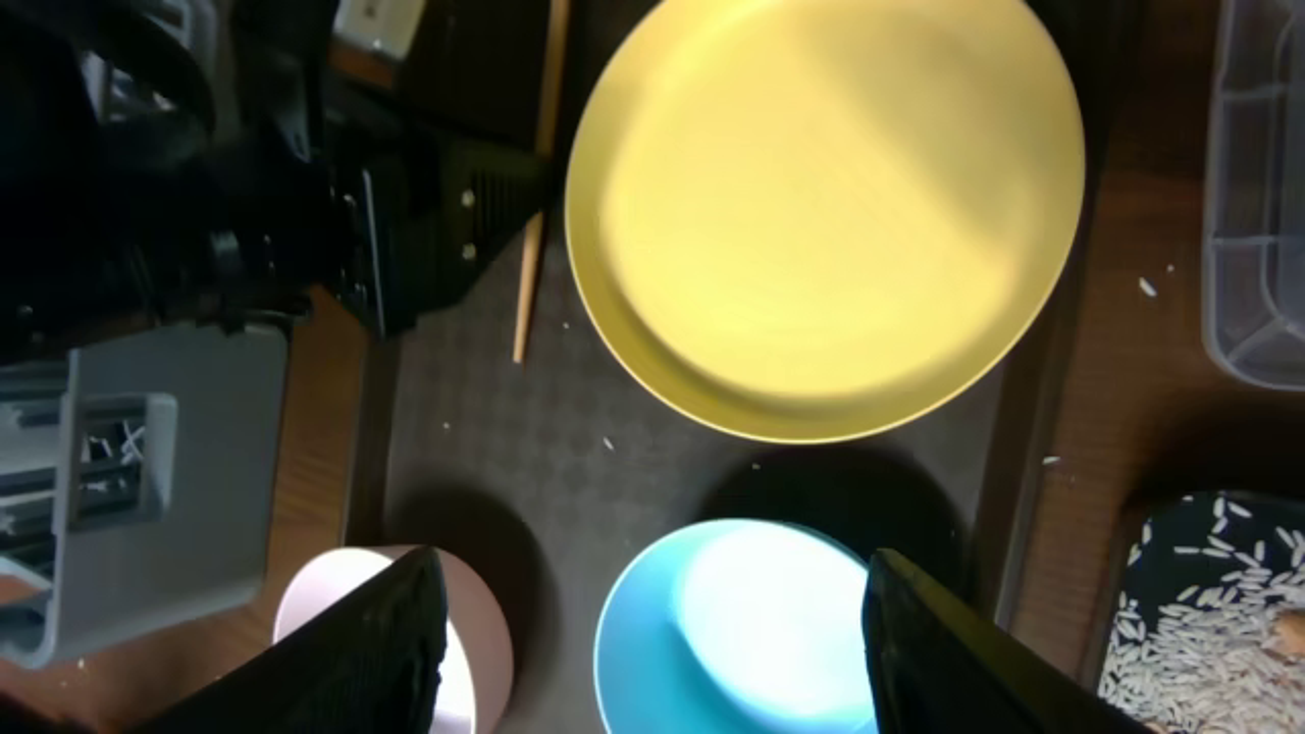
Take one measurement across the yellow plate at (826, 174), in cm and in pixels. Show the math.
Actual span ≈ 18.4 cm
Edges: (567, 221), (1077, 221)
Span in pixels = 1077 − 567 = 510 px
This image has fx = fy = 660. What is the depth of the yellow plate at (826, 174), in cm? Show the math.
Depth = focal length × actual span / span in pixels = 660 × 18.4 / 510 = 23.8 cm
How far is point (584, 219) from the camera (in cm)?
27.9
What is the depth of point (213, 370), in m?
0.338
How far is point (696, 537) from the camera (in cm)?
24.9
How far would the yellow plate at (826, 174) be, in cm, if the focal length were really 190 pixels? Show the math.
Depth = focal length × actual span / span in pixels = 190 × 18.4 / 510 = 6.9 cm
